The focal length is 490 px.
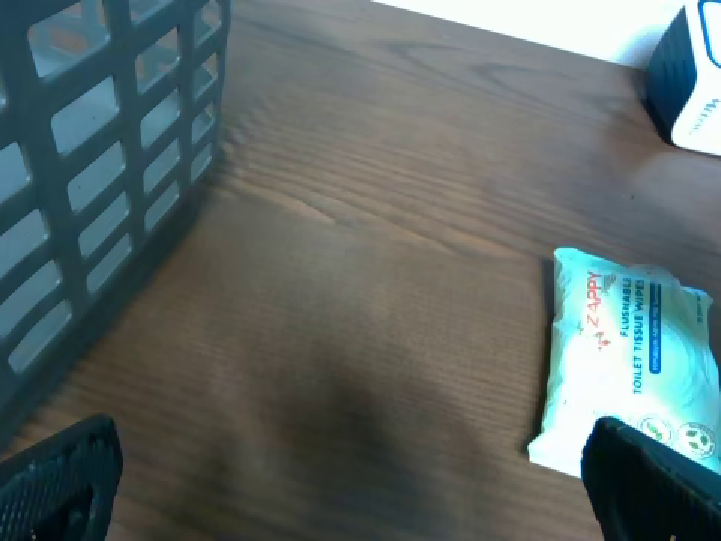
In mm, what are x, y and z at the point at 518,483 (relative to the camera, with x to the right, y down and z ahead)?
(69, 93, 214)

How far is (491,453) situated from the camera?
220 millimetres

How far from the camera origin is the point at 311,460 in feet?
0.669

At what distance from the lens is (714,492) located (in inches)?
2.54

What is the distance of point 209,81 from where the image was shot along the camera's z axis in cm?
20.6

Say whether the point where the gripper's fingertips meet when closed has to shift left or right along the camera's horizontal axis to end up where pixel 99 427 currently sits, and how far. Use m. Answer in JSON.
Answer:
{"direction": "left", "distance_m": 0.048}

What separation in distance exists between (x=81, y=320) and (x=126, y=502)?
73mm

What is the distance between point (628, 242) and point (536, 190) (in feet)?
0.231

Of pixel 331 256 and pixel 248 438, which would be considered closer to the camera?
pixel 248 438

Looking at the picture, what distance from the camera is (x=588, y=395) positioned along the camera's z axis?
22.0 centimetres

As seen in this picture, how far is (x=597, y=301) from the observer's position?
245 mm

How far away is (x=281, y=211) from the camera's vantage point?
0.962ft

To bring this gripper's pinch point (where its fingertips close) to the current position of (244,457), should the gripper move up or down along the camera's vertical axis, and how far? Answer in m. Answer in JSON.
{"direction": "down", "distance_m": 0.043}

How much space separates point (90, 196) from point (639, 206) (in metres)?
0.359

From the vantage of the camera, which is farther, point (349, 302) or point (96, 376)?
point (349, 302)

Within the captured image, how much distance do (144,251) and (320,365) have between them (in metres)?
0.098

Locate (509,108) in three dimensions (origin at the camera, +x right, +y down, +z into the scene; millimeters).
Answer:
(128, -139, 421)

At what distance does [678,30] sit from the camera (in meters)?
0.433

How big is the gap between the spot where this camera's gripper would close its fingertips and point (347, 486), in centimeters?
11.8

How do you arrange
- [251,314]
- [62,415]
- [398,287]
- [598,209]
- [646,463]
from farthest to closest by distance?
[598,209], [398,287], [251,314], [62,415], [646,463]

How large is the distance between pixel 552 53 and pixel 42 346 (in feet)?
1.746

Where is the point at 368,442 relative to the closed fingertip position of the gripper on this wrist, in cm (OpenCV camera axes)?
(0.7, 4.1, 11.8)

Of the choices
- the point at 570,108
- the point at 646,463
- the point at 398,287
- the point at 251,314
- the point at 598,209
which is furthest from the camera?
the point at 570,108

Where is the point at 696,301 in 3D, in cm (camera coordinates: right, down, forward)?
(15.9, 1.5, 23.4)

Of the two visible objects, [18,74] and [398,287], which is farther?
[398,287]

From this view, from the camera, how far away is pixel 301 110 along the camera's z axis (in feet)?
1.195

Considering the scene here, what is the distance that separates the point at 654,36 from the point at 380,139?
35.3cm
